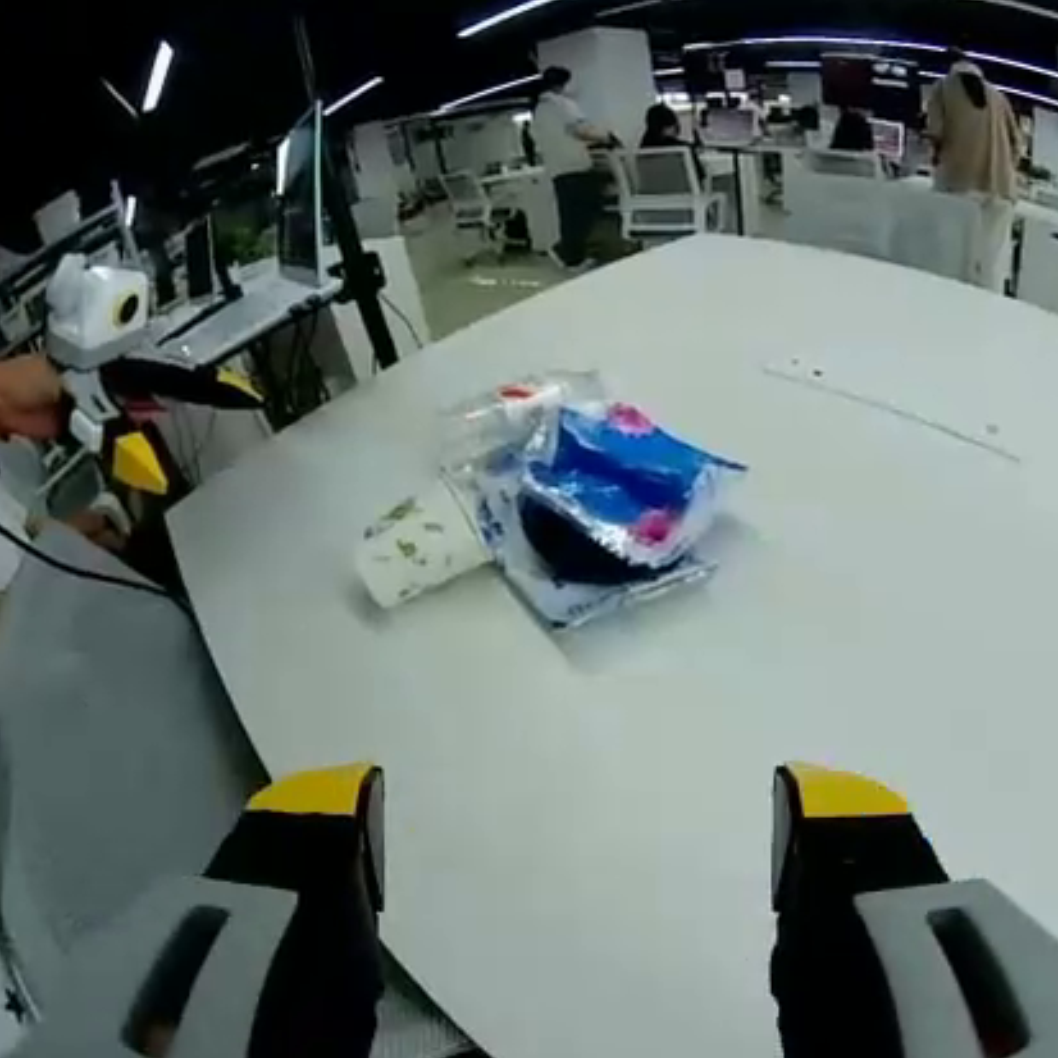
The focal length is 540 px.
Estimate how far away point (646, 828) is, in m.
0.23
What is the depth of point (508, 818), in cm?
23.9
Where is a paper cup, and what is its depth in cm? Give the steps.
Pixel: (421, 544)
Opposite edges: (362, 580), (468, 517)
Size in pixels = sqrt((468 - 362)^2 + (580 - 517)^2) = 123 px
Actual size: about 8.0 cm
Depth = focal length * actual size / size in pixels = 540 * 8.0 / 123 = 35.1 cm
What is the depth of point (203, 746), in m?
0.29
